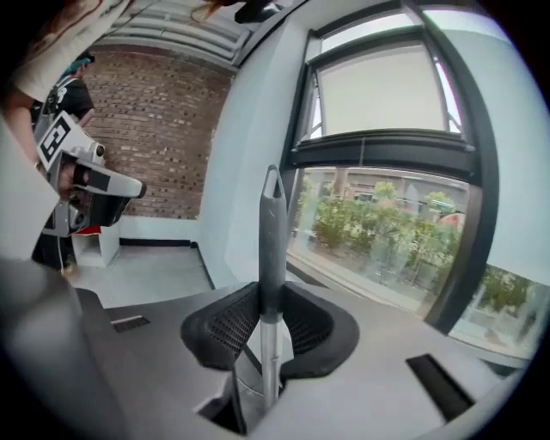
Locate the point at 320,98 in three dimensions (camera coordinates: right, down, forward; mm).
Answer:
(330, -855, 730)

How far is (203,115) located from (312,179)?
1.585 metres

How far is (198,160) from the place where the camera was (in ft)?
4.493

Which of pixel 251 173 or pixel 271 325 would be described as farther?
pixel 251 173

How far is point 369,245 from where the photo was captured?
47.4 centimetres

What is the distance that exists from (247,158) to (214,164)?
0.690 m

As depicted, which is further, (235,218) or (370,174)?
(235,218)

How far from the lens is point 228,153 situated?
822 millimetres

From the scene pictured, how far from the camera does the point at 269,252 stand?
93mm

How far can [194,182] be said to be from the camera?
4.614 ft

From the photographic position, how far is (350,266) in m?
0.520

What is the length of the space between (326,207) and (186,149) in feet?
5.268

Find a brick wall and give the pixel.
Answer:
(155,145)

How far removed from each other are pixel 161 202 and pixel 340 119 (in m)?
1.838

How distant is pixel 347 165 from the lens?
0.520 meters

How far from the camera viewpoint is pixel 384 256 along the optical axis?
0.420 meters

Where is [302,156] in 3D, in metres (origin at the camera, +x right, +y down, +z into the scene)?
(0.151, -0.326, 0.679)

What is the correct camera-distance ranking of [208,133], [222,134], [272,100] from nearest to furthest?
[272,100] < [222,134] < [208,133]
